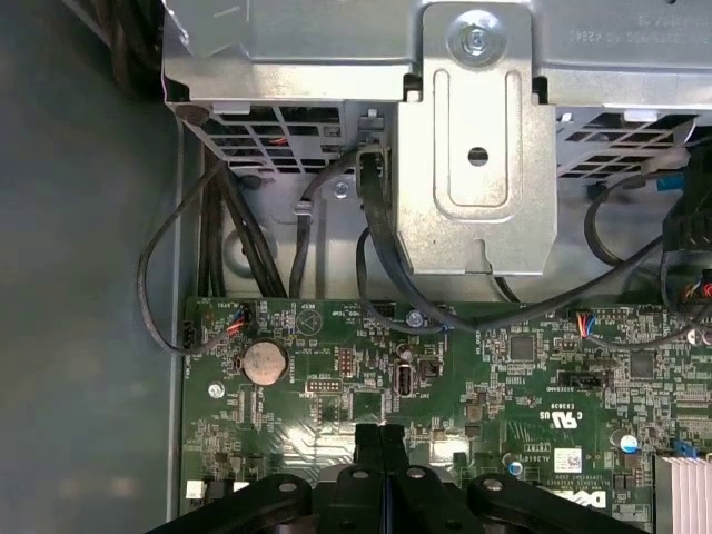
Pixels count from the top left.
the point at (643, 366) z distance from camera:
21.0 cm
more remote of the point at (595, 191) and the point at (703, 96):
The point at (595, 191)
the point at (643, 366) distance from the point at (573, 76):
14.8 cm
